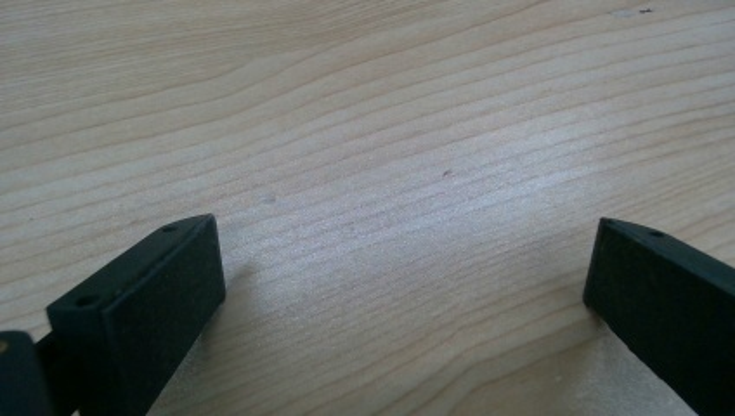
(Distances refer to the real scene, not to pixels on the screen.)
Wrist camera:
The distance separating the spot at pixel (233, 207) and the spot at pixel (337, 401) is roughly 6.1cm.
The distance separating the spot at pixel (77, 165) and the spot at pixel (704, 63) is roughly 21.8cm.
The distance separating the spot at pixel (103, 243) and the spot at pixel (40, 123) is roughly 5.2cm.
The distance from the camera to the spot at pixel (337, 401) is 8.9cm.
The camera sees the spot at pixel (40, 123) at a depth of 12.0cm.
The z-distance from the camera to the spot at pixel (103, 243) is 10.4cm.
